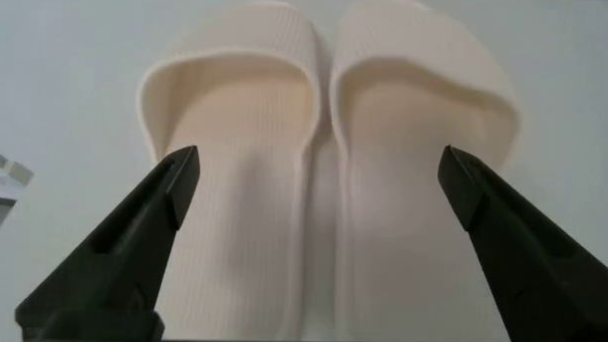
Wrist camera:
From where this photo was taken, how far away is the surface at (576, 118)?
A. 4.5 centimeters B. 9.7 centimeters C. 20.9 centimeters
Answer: C.
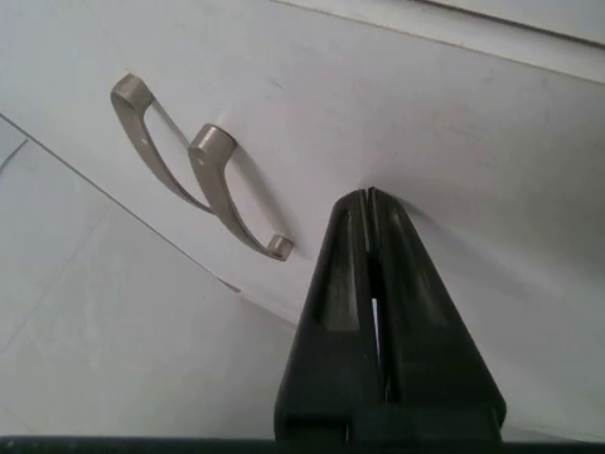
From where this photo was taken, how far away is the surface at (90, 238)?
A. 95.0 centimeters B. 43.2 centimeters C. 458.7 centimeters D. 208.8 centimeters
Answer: A.
